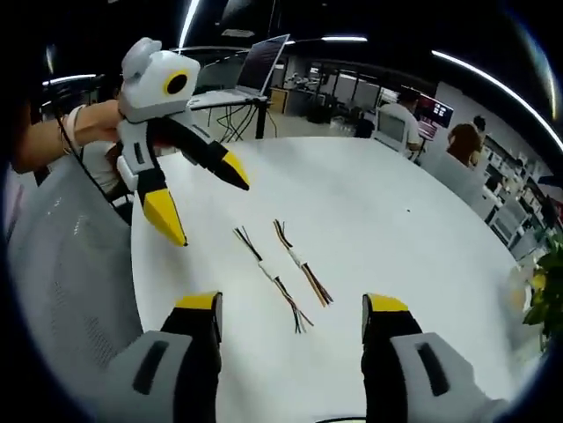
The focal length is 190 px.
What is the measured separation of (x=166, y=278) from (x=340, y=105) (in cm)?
516.4

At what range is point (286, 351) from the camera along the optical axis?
160 millimetres

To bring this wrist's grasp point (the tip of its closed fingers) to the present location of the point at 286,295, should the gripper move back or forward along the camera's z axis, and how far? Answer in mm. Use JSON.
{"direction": "forward", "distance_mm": 87}

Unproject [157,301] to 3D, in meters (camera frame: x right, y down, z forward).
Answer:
(-0.161, 0.111, 0.167)

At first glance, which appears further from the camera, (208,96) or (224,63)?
(224,63)

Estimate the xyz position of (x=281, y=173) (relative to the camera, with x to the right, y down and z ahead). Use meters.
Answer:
(-0.013, -0.096, 0.449)

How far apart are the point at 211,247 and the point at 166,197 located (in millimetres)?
154

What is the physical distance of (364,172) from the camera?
55.2cm

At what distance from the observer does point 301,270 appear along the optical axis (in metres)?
0.248

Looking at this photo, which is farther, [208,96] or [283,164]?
[208,96]

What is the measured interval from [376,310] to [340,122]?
485.2 cm

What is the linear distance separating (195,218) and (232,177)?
0.514ft

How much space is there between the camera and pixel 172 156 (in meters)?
0.446

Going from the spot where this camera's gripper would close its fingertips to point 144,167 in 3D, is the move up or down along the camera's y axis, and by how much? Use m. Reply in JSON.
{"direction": "up", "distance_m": 0.091}

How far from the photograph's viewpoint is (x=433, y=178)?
0.742m

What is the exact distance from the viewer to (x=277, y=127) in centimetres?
325.1

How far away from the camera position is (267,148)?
1.838ft

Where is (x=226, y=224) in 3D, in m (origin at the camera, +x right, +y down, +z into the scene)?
(-0.099, 0.020, 0.291)

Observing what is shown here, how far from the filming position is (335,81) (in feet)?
12.917

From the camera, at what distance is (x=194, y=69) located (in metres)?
0.120

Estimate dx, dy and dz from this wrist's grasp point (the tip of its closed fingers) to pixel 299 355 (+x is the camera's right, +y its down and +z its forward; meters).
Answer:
(0.002, 0.101, 0.030)

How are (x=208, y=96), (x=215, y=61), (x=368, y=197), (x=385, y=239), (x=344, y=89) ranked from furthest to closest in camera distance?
(x=344, y=89) → (x=215, y=61) → (x=208, y=96) → (x=368, y=197) → (x=385, y=239)

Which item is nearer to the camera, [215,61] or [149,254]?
[149,254]

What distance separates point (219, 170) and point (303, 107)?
4989 mm

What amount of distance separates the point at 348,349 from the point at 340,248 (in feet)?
0.535

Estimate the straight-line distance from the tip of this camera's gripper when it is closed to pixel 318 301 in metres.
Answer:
0.108

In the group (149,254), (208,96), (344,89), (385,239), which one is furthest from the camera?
(344,89)
